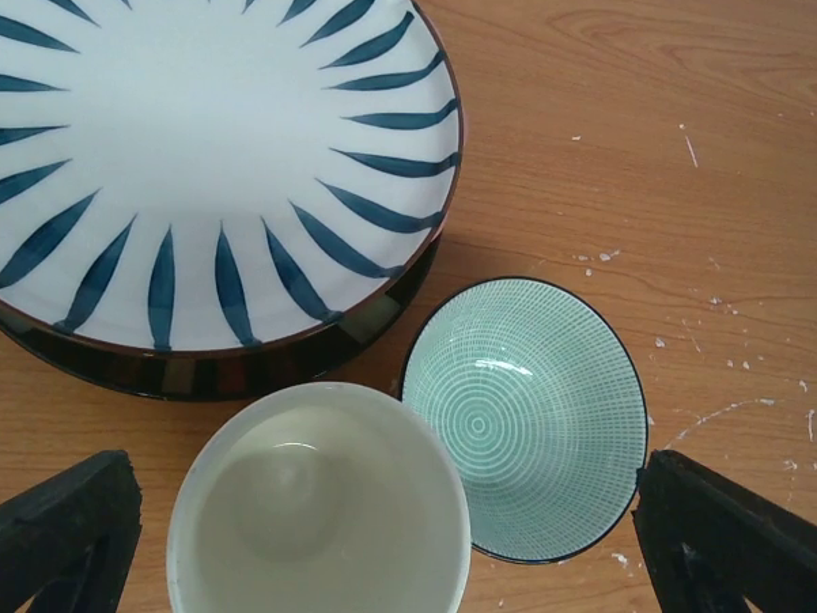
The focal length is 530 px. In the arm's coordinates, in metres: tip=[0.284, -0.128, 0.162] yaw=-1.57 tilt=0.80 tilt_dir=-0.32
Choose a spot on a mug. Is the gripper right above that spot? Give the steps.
Mug: at (322, 503)
Spot straight below the gripper: (281, 471)
Error right in the image ≈ 0.019 m
Error up in the image ≈ -0.013 m
Image right, in the arm's axes = (cos(yaw), sin(yaw)) = (cos(-1.57), sin(-1.57)) = (0.001, -1.000)
Image up, in the arm's axes = (-sin(yaw), cos(yaw)) = (1.000, 0.001)
Move = error right × image right + error up × image up = 0.019 × (0.001, -1.000) + (-0.013) × (1.000, 0.001) = (-0.013, -0.019) m
Target = tip + move = (0.284, -0.128) + (-0.013, -0.019) = (0.271, -0.147) m
Distance to move = √((-0.013)² + (-0.019)²) = 0.023 m
Lined up (within 0.02 m)? 0.023 ≥ 0.02, so no
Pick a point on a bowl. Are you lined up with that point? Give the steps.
Bowl: at (522, 378)
Spot straight below the gripper: (281, 471)
Error right in the image ≈ 0.113 m
Error up in the image ≈ 0.043 m
Image right, in the arm's axes = (cos(yaw), sin(yaw)) = (cos(-1.57), sin(-1.57)) = (0.001, -1.000)
Image up, in the arm's axes = (-sin(yaw), cos(yaw)) = (1.000, 0.001)
Move = error right × image right + error up × image up = 0.113 × (0.001, -1.000) + 0.043 × (1.000, 0.001) = (0.043, -0.113) m
Target = tip + move = (0.284, -0.128) + (0.043, -0.113) = (0.327, -0.241) m
Distance to move = √(0.043² + (-0.113)²) = 0.121 m
Lined up (within 0.02 m)? 0.121 ≥ 0.02, so no
